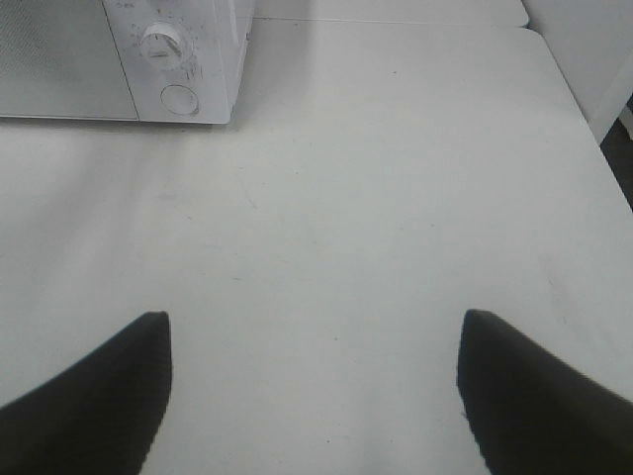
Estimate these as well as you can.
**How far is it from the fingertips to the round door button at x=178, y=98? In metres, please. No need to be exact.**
Close to 0.42 m.

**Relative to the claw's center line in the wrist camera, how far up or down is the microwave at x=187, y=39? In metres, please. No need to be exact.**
Around 0.06 m up, I think.

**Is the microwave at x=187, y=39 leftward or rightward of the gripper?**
My answer: left.

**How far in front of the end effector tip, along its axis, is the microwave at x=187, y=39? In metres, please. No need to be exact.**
It's 0.37 m.

